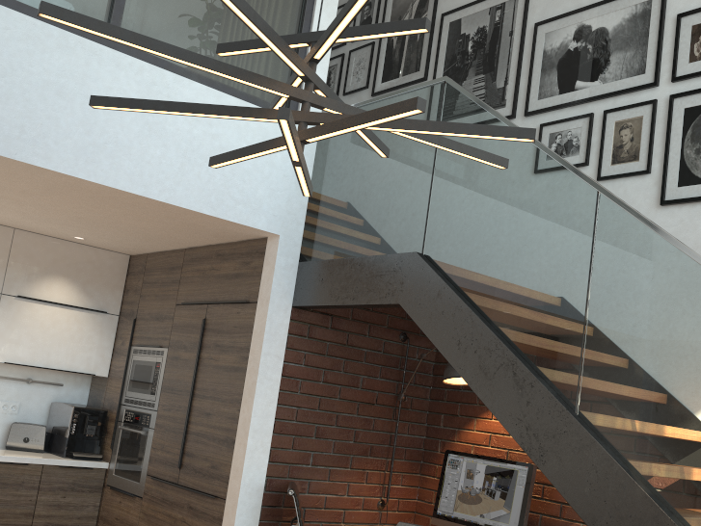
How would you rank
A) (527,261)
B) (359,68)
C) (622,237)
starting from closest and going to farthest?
1. (622,237)
2. (527,261)
3. (359,68)

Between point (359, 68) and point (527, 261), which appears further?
point (359, 68)

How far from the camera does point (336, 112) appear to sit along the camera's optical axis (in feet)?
6.80

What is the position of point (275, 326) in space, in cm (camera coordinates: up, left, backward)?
(-37, 44, -501)

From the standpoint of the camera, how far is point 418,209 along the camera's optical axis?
4430mm

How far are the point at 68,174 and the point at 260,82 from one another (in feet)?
8.60

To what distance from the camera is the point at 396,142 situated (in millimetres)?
4705

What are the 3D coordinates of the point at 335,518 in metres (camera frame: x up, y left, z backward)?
(-1.57, 0.09, -5.20)

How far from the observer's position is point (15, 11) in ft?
13.8

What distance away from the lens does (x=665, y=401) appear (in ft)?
10.1

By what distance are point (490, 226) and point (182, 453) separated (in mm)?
2599

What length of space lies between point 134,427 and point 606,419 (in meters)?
4.30

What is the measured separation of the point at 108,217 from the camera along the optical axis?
17.3 ft

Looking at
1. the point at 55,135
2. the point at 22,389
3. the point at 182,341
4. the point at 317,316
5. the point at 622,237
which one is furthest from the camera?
the point at 22,389

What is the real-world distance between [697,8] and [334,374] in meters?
2.98

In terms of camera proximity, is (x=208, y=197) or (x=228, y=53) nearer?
(x=228, y=53)

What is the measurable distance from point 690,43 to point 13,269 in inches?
184

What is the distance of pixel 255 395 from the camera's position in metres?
4.90

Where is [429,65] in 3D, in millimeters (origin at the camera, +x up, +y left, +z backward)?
(1494, -602, -6511)

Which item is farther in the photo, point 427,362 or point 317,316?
point 427,362

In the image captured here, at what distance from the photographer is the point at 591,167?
16.6 ft

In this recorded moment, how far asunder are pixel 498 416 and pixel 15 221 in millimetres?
3782

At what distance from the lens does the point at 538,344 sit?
11.8 feet
